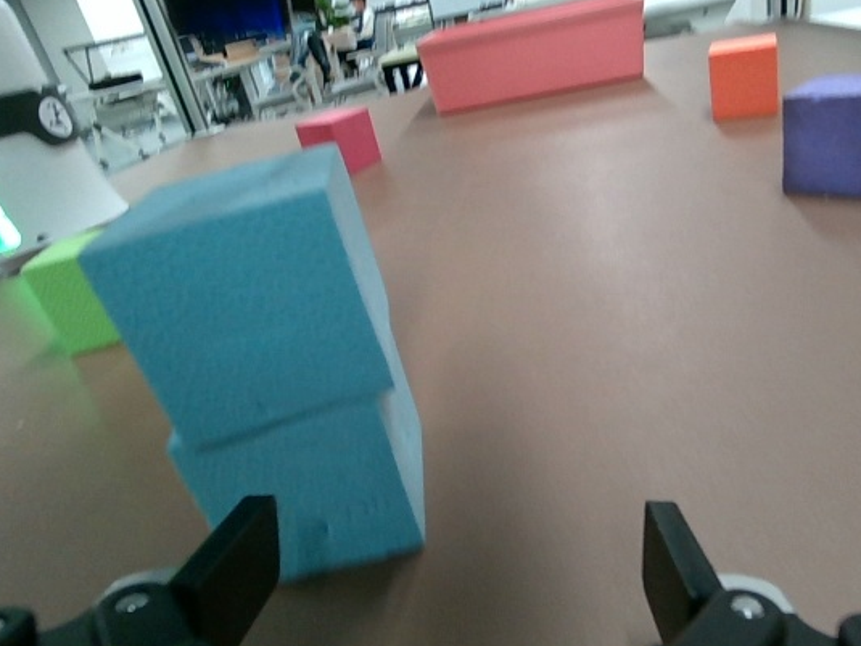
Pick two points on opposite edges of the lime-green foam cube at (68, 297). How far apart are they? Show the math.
Real size ≈ 7.0 cm
Edges: (58, 242), (78, 353)
Size in the image = sqrt((78 - 58)^2 + (353 - 242)^2) = 113 px
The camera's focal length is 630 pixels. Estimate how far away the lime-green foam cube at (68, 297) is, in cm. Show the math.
Depth = focal length * real size / size in the image = 630 * 7.0 / 113 = 39.0 cm
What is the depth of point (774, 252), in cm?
33.2
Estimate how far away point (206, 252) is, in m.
0.149
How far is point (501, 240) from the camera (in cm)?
42.3
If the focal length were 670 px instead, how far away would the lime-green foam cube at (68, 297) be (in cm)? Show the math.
Depth = focal length * real size / size in the image = 670 * 7.0 / 113 = 41.5 cm
